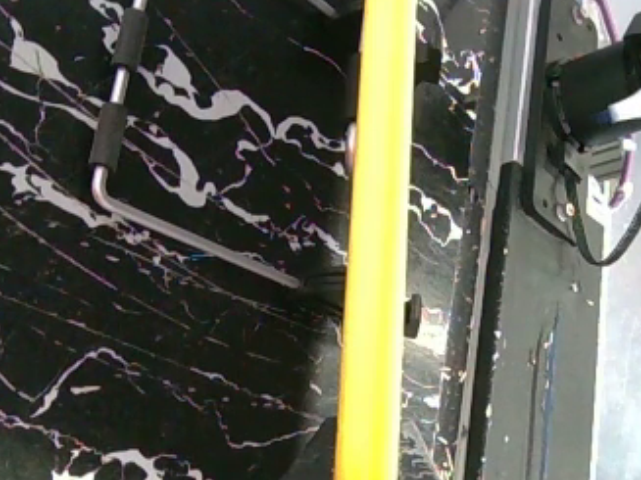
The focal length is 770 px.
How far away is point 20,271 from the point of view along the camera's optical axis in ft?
0.91

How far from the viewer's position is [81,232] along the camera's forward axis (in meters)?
0.30

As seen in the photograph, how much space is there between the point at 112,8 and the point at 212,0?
5.3 cm

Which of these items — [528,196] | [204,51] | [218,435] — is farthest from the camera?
[528,196]

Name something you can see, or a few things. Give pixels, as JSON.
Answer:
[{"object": "bent metal wire handle", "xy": [130, 36]}]

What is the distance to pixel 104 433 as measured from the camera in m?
0.28

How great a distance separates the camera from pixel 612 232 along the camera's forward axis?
23.44 inches

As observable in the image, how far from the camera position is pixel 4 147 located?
11.25 inches

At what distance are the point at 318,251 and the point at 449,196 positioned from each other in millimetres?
118

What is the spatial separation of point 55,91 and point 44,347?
9.8 centimetres

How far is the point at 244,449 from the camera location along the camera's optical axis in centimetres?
32.5

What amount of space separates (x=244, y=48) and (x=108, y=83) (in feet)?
0.25

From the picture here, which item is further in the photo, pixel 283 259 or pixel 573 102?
pixel 573 102

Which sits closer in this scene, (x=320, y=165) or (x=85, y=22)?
(x=85, y=22)

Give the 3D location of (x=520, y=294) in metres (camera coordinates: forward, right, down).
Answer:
(0.486, 0.129, 0.036)

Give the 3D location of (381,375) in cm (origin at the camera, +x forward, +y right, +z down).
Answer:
(8.3, 0.7, 1.5)

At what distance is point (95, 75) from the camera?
31.7cm

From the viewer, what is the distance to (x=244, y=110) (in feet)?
1.20
